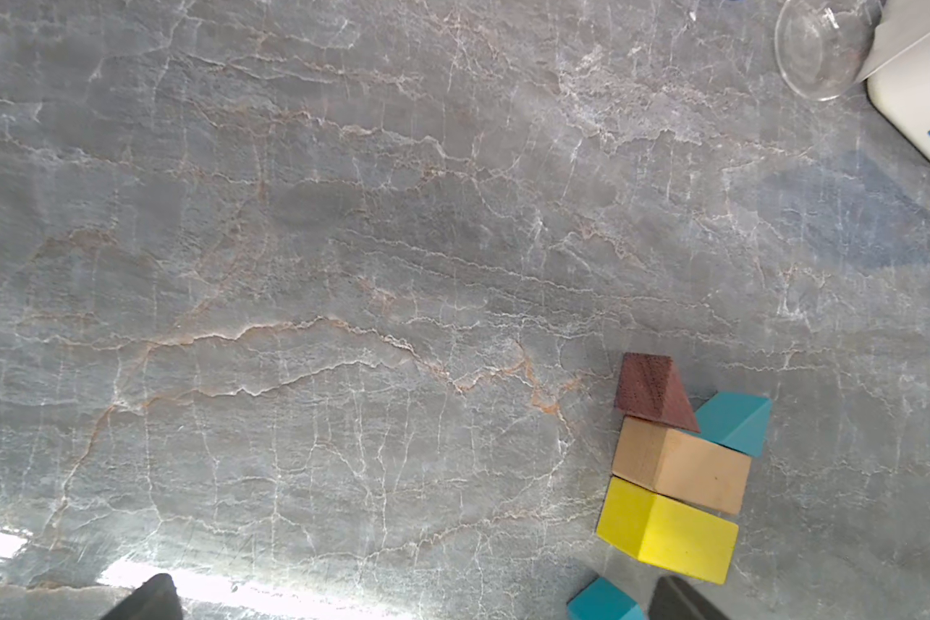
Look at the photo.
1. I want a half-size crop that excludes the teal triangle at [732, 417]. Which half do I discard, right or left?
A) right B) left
A
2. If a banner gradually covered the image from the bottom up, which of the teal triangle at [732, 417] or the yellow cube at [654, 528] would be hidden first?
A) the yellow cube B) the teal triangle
A
